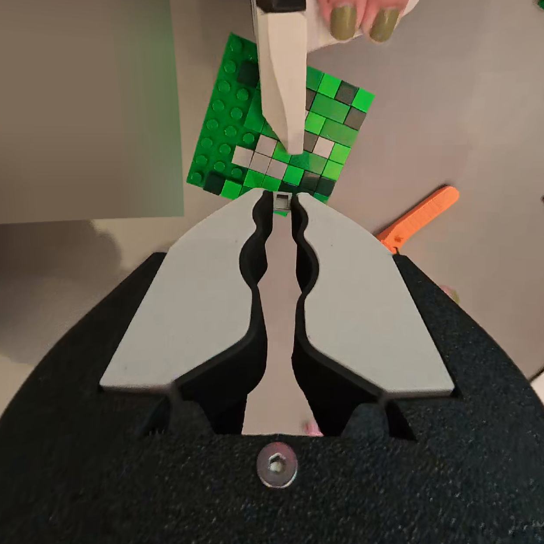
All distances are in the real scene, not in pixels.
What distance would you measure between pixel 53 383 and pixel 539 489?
0.080 metres

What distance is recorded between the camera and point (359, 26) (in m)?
0.114

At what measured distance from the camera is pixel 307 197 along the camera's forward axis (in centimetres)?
11.6

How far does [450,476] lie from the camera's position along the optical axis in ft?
0.172

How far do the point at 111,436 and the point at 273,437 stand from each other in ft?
0.085

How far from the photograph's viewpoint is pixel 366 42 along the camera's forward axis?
0.197m

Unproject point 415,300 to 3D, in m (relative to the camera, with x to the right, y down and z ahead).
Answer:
(0.033, 0.006, 0.082)

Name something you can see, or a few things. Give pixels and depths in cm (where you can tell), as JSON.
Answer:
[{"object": "orange brick separator", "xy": [420, 211], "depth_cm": 25.5}, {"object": "small grey tile", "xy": [282, 200]}, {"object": "green plate", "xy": [225, 116], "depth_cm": 14.1}]

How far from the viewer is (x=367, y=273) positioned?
8.8 cm

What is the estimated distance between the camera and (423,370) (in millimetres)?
69

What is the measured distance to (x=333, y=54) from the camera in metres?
0.201

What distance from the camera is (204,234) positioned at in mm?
101

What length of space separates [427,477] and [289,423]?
0.357 meters

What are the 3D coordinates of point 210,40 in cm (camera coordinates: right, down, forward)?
(-3.7, -14.1, 19.6)
